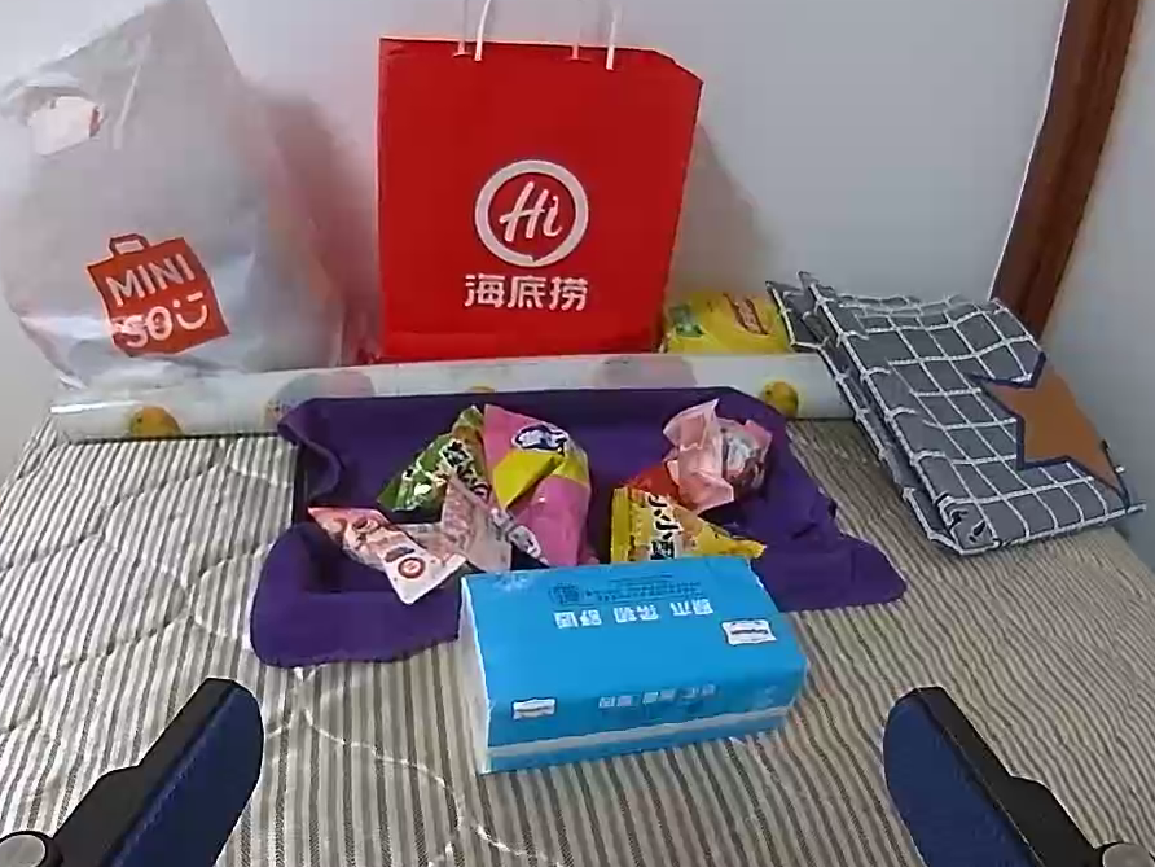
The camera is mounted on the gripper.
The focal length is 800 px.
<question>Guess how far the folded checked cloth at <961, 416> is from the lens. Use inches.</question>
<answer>25.2 inches</answer>
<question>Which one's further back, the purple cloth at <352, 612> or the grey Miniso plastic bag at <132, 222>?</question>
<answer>the grey Miniso plastic bag</answer>
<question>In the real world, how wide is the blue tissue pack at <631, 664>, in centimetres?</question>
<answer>9.4 centimetres</answer>
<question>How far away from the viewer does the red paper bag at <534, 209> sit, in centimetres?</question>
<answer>57.3 centimetres</answer>
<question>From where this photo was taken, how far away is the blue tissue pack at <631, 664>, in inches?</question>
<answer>13.9 inches</answer>
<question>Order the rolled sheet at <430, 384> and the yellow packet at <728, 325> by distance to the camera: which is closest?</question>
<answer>the rolled sheet</answer>
